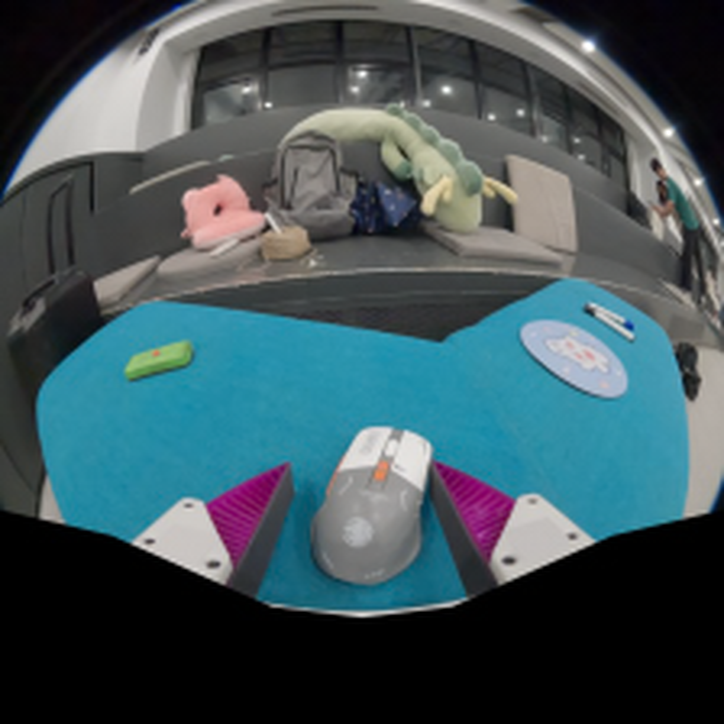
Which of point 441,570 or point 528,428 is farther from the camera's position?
point 528,428

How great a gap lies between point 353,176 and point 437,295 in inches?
23.77

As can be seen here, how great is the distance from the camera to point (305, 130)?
768 millimetres

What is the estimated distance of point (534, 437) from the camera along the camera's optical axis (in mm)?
222

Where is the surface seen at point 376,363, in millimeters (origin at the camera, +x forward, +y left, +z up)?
(330, -17, -3)

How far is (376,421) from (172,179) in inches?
51.53

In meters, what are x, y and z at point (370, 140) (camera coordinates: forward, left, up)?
(0.888, -0.032, 0.895)

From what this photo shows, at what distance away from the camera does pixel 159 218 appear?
34.88 inches

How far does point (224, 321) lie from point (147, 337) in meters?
0.165

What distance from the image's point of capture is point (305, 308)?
65.5 centimetres

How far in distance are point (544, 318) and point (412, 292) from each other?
329mm

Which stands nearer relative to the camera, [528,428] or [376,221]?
[528,428]

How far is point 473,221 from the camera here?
0.869 m

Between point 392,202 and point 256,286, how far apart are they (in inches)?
23.54

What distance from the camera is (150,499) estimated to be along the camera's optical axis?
168mm

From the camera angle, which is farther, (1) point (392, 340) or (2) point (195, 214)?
(2) point (195, 214)

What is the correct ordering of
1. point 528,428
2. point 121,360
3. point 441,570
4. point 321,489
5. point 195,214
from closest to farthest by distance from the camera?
point 441,570
point 321,489
point 528,428
point 121,360
point 195,214

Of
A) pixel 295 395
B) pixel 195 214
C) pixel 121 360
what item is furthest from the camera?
pixel 195 214

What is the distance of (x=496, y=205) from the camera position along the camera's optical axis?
109.9 cm

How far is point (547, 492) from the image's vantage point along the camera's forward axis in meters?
0.173

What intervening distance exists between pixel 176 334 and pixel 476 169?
943 mm

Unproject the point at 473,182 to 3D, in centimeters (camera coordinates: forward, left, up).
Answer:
(72.2, -35.7, 57.2)

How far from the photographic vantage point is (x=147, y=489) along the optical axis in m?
0.175
